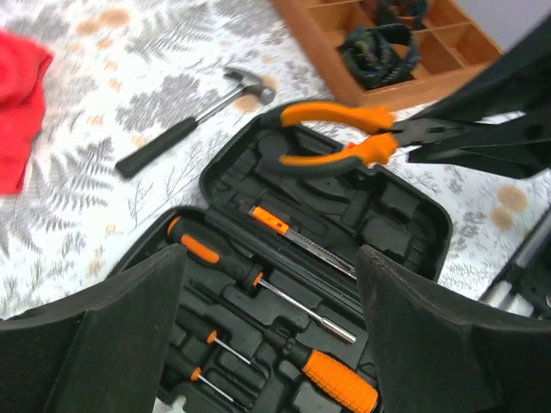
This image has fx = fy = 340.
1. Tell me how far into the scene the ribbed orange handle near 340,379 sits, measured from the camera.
268 mm
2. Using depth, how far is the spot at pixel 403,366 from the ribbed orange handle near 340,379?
194 mm
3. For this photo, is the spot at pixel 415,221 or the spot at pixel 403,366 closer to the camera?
the spot at pixel 403,366
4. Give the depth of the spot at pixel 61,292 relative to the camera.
300 mm
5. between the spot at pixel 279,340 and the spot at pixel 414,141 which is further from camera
the spot at pixel 279,340
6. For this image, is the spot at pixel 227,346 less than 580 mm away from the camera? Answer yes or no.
yes
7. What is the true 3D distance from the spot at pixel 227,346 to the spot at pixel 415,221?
241 mm
